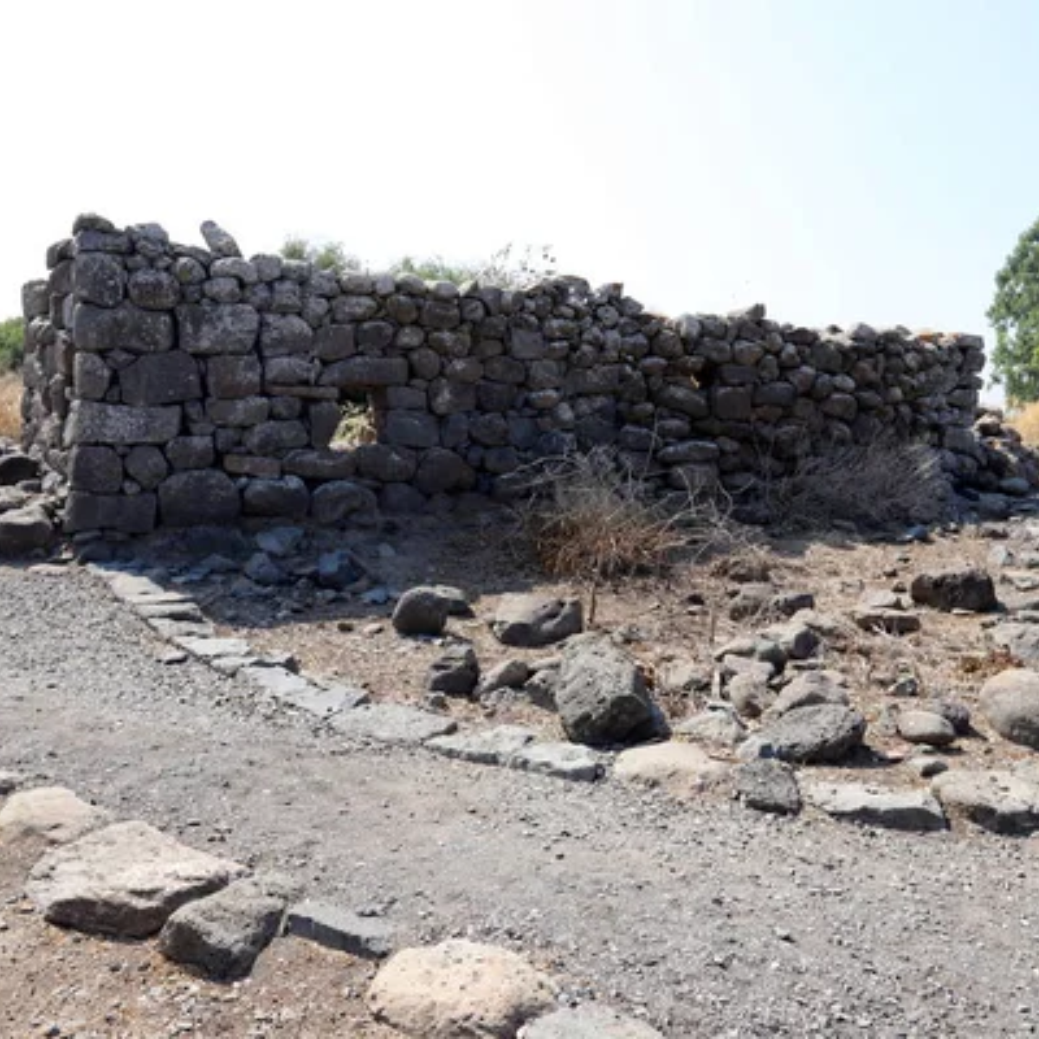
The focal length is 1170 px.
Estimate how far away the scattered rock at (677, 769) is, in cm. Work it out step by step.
Edges: (621, 751), (723, 781)
Real size ~ 36.4 cm
Size in the image = sqrt((723 - 621)**2 + (781 - 751)**2) = 106 px
Depth = focal length * real size / size in the image = 1170 * 36.4 / 106 = 401.8 cm
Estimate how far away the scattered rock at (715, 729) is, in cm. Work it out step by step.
Edges: (682, 718), (746, 737)
Real size ~ 25.1 cm
Size in the image = sqrt((746 - 682)**2 + (737 - 718)**2) = 67 px
Depth = focal length * real size / size in the image = 1170 * 25.1 / 67 = 438.3 cm
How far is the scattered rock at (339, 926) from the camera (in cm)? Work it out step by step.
Edges: (286, 915), (394, 946)
Real size ~ 26.9 cm
Size in the image = sqrt((394 - 286)**2 + (946 - 915)**2) = 112 px
Depth = focal length * real size / size in the image = 1170 * 26.9 / 112 = 281.0 cm
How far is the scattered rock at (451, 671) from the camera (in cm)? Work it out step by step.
Edges: (429, 671), (480, 671)
Real size ~ 22.7 cm
Size in the image = 480 - 429 = 51 px
Depth = focal length * real size / size in the image = 1170 * 22.7 / 51 = 520.8 cm
